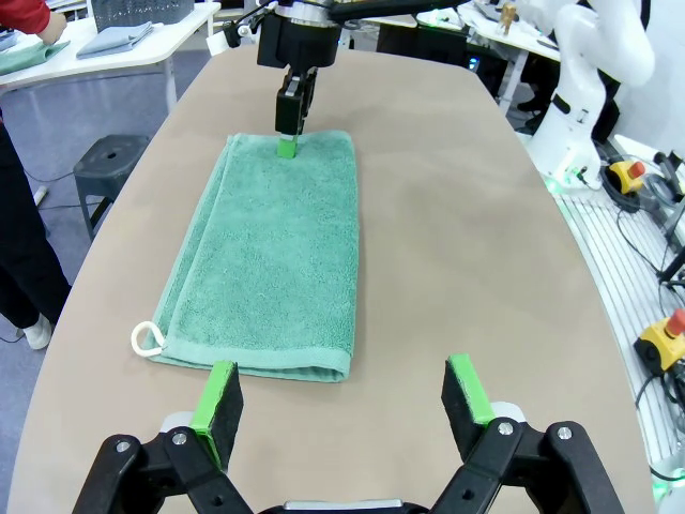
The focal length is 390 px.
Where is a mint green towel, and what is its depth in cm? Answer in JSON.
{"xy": [273, 258], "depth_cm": 38.7}
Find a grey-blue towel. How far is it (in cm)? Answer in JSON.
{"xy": [112, 41], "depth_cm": 74.3}
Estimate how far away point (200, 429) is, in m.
0.10
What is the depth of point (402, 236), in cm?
42.8
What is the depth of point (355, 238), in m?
0.42
